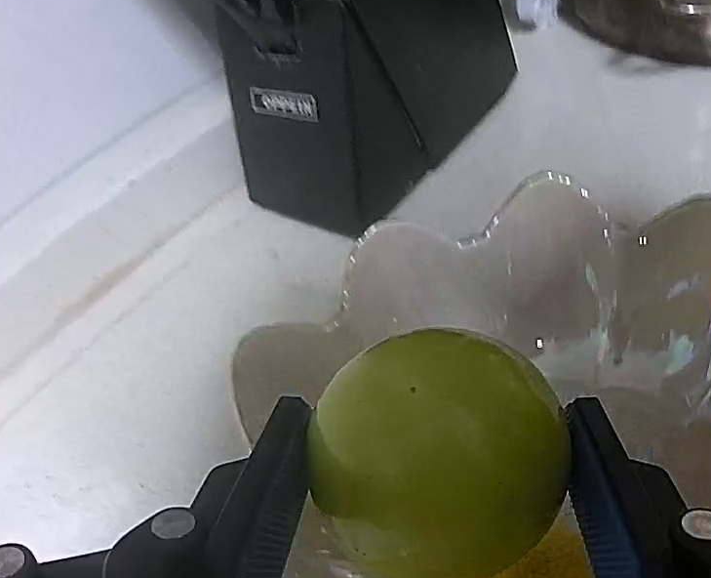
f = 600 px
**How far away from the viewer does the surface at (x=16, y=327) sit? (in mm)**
279

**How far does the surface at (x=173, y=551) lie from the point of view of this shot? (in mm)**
73

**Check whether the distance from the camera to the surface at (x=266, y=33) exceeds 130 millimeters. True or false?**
true

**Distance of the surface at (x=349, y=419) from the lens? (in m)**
0.099

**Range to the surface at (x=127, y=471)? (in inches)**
9.0

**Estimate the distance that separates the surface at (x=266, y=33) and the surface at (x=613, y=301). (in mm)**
181

